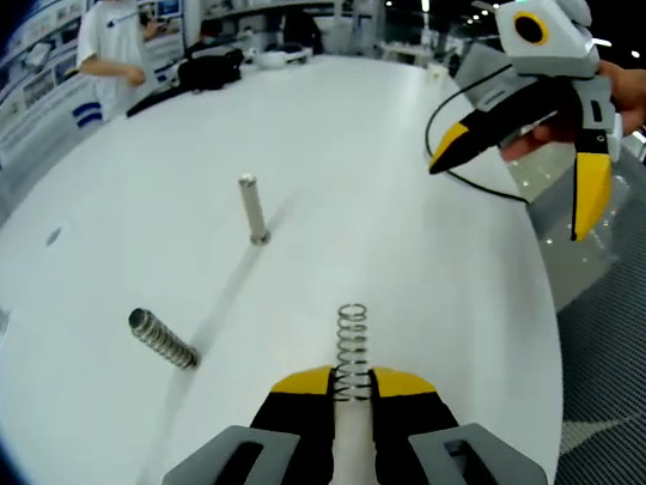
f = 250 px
> Please identify which of the loose spring seen at <351, 341> and point <281, 226> is nearest the camera.
loose spring seen at <351, 341>
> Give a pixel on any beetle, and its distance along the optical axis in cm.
No beetle in this image.
> At which pixel can you see a bare metal pin, and how far away, in cm?
<249, 210>, 17.4 cm
> Is point <406, 193> set back farther from the camera than point <482, 272>? Return a boolean.
True
> In this picture, how far from the camera is point <361, 424>? Measure in cm. Leave out the unit.
11.0
